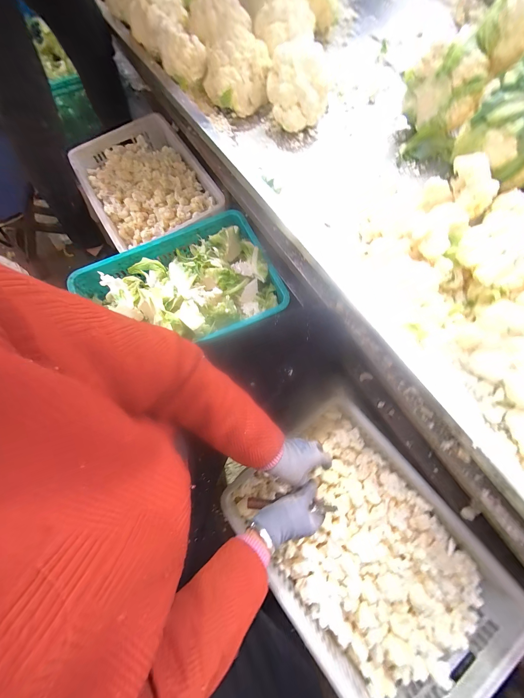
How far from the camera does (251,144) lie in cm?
63.6

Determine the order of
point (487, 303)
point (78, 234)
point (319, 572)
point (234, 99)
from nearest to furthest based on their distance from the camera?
1. point (487, 303)
2. point (319, 572)
3. point (234, 99)
4. point (78, 234)

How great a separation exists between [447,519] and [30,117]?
1356 millimetres

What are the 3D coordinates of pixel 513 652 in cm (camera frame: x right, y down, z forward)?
(43.1, 52.1, 42.1)

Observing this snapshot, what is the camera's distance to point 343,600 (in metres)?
0.473

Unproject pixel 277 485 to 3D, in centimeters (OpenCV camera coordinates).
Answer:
(3.4, 29.6, 53.0)

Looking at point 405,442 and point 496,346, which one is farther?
point 405,442

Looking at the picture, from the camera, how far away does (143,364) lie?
0.235 meters

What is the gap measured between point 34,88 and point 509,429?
1297mm

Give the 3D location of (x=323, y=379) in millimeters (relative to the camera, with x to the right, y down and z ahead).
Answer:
(168, 85, 672)

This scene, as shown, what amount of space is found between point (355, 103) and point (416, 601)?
118.7cm

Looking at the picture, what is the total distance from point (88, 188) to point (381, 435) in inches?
44.25

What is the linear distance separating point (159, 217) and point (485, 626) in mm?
1225

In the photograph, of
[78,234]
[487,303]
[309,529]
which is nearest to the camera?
[309,529]

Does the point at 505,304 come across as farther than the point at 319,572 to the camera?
No

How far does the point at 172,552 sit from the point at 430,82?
0.928 m

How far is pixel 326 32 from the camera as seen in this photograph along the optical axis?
74.9 cm

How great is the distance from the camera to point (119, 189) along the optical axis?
2.654 feet

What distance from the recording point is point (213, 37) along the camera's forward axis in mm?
652

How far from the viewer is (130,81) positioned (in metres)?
0.871

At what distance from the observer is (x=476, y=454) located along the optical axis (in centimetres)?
34.9

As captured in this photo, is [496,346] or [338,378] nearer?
[496,346]

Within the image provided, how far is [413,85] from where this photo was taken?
0.565m
